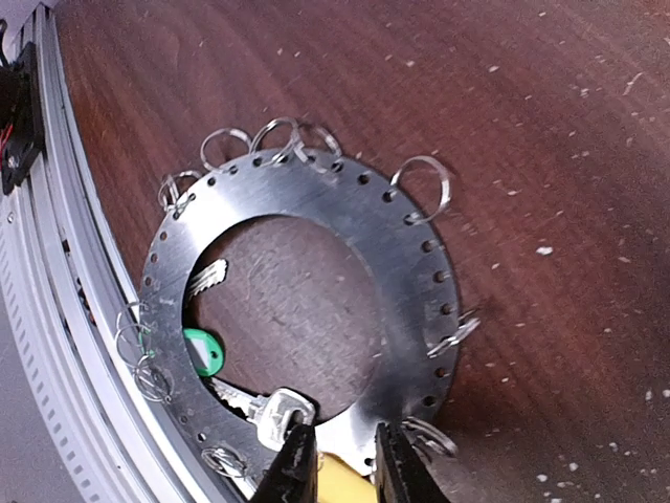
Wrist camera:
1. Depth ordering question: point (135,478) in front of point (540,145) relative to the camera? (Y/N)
N.
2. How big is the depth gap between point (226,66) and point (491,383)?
1.8 in.
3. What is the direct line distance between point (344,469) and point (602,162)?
6.1 in.
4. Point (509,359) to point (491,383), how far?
0.4 in.
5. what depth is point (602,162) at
4.2 in.
